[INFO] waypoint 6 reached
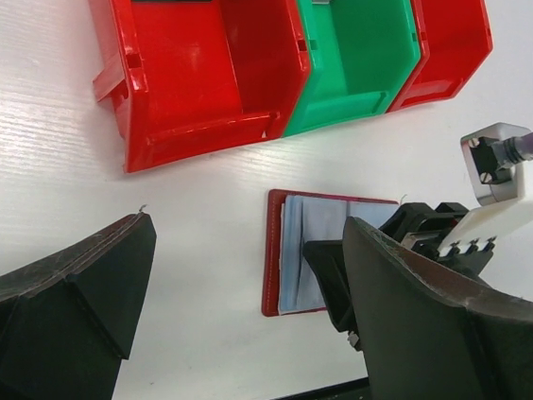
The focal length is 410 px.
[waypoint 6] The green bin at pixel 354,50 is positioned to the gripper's right.
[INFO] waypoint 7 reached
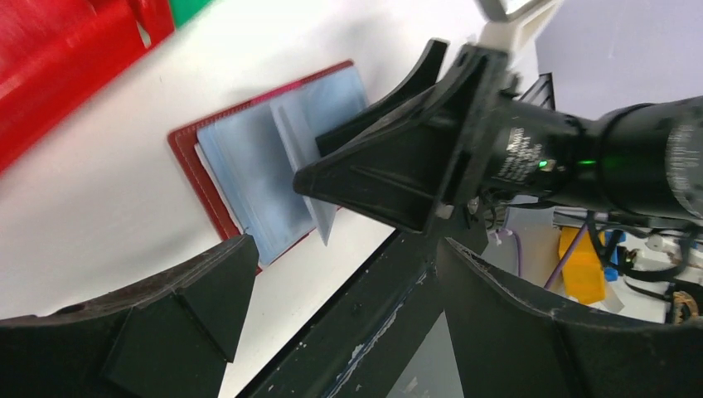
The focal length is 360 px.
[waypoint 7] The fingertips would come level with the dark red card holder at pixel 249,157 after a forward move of 8 cm.
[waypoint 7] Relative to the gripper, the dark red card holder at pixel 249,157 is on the left.
